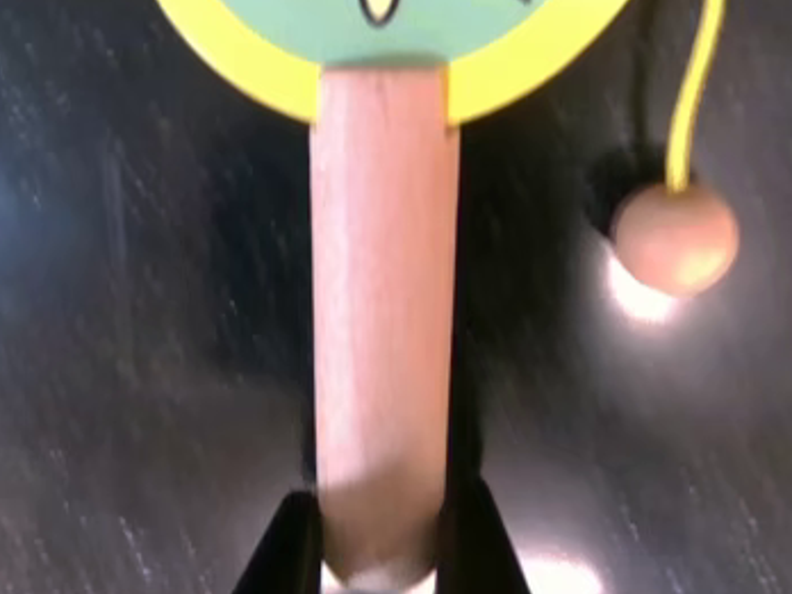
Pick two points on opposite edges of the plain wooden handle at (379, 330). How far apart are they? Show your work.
Physical span ≈ 1.5 cm
Opposite edges: (315, 330), (449, 330)
Span in the image = 449 - 315 = 134 px
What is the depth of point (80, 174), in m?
0.092
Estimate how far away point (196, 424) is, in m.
0.104
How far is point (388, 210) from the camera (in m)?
0.077
